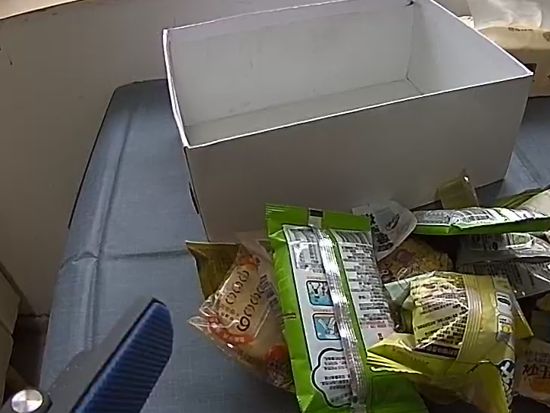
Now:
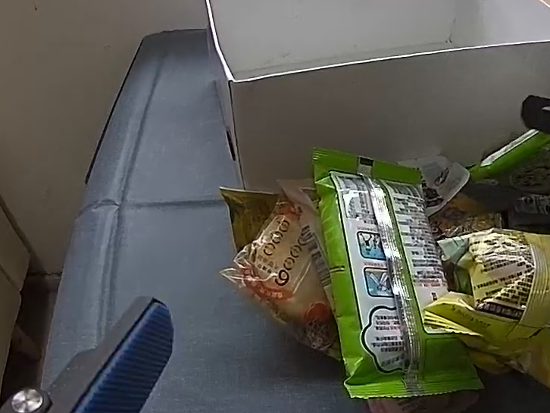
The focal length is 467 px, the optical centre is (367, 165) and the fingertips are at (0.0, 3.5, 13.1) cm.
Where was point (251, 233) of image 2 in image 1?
[215, 282]
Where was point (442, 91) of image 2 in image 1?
[391, 138]
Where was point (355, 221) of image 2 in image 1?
[305, 271]
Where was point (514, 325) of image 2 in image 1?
[451, 362]
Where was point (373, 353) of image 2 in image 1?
[323, 391]
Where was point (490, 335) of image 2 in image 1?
[430, 372]
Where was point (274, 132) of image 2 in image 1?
[231, 189]
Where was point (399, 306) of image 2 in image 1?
[346, 347]
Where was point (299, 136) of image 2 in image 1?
[255, 191]
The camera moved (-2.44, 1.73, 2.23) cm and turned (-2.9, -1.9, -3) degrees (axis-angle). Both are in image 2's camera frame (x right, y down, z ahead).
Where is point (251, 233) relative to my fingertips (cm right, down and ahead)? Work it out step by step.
Same point in image 1: (215, 282)
Lens distortion: too large to triangulate
Estimated depth ≈ 29.0 cm
Right of the camera ≈ -7.4 cm
Down from the camera ≈ 4.3 cm
Offset = (right, down, depth) - fingertips = (-7.4, 4.3, 29.0) - (0.0, 3.5, 13.1) = (-7.4, 0.8, 15.9) cm
Is that point where the fingertips would close? no
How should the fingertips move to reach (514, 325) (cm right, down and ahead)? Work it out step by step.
Same point in image 1: (451, 362)
Lens distortion: too large to triangulate
Estimated depth ≈ 20.8 cm
Right of the camera ≈ 7.1 cm
Down from the camera ≈ 7.7 cm
Offset = (right, down, depth) - fingertips = (7.1, 7.7, 20.8) - (0.0, 3.5, 13.1) = (7.1, 4.2, 7.7) cm
Is that point where the fingertips would close? no
